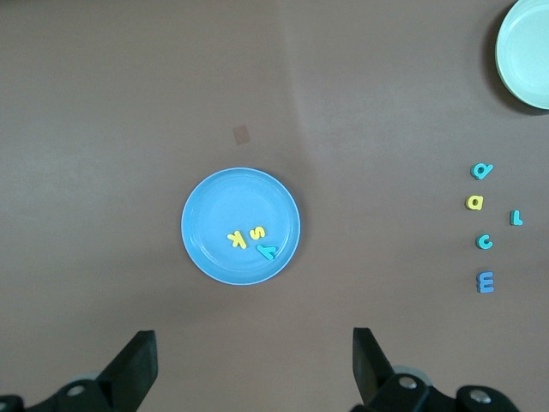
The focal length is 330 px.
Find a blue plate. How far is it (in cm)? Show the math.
Pixel: (241, 199)
Edges: (181, 226), (299, 226)
Size in pixels = 299 − 181 = 118 px
Physical size ≈ 19.7 cm
Distance from the camera = focal length × physical size / size in pixels = 330 × 19.7 / 118 = 55.1 cm
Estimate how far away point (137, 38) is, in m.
0.545
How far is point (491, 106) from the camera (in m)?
0.560
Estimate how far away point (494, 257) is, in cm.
58.3
